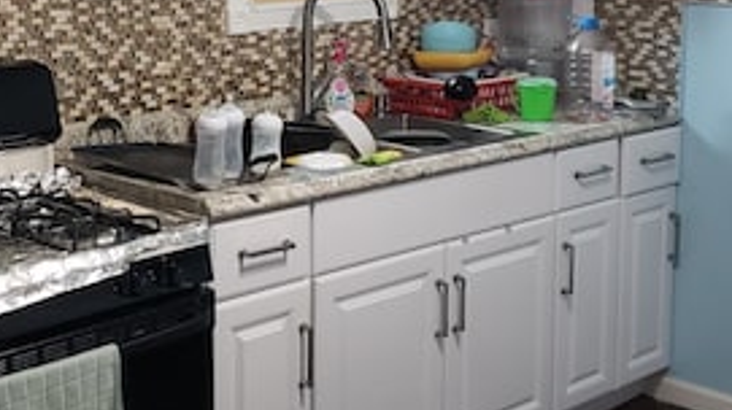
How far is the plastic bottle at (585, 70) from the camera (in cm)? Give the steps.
Endpoints: (588, 16), (588, 112)
Physical span ≈ 29.1 cm
Apparent span = 112 − 16 = 96 px
Focal length ≈ 1320 px
Distance from the camera = focal length × physical span ÷ apparent span = 1320 × 29.1 ÷ 96 = 400.1 cm
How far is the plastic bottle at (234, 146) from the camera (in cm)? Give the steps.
Endpoints: (235, 103), (235, 182)
Physical span ≈ 17.1 cm
Apparent span = 182 − 103 = 79 px
Distance from the camera = focal length × physical span ÷ apparent span = 1320 × 17.1 ÷ 79 = 285.7 cm
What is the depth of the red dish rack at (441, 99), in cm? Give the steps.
Endpoints: (385, 97), (516, 97)
Physical span ≈ 37.8 cm
Apparent span = 516 − 385 = 131 px
Distance from the camera = focal length × physical span ÷ apparent span = 1320 × 37.8 ÷ 131 = 380.9 cm
